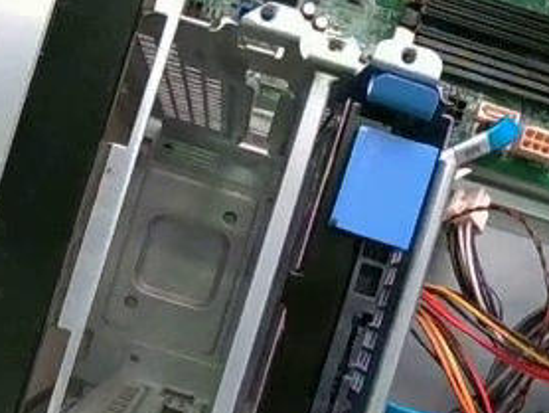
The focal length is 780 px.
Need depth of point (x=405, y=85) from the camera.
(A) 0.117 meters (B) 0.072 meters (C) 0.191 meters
(C) 0.191 meters

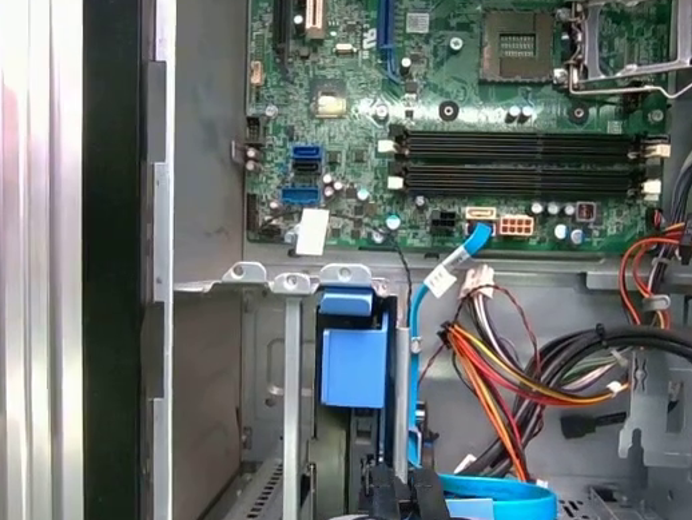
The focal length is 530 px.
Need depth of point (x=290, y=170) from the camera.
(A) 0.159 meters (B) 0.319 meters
(B) 0.319 meters

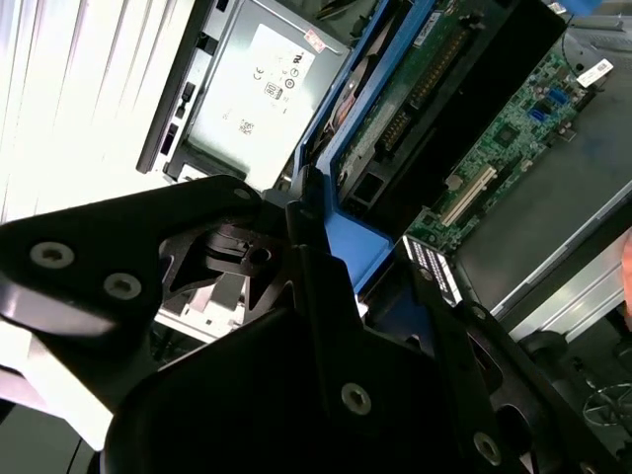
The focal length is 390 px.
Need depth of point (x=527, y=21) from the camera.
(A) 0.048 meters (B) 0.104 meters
(B) 0.104 meters

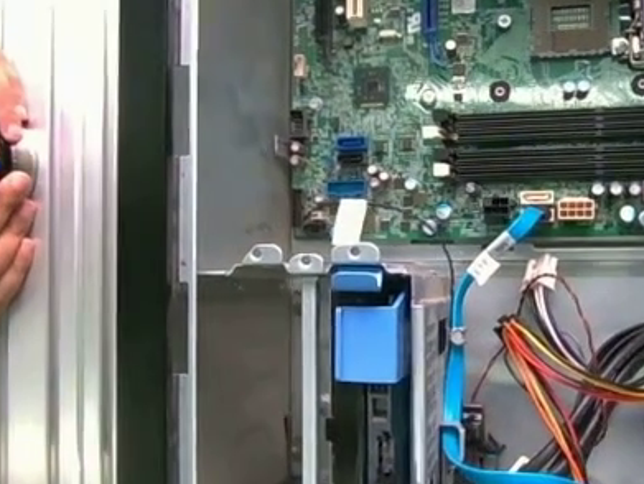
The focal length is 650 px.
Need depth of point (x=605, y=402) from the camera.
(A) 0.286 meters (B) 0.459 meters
(A) 0.286 meters

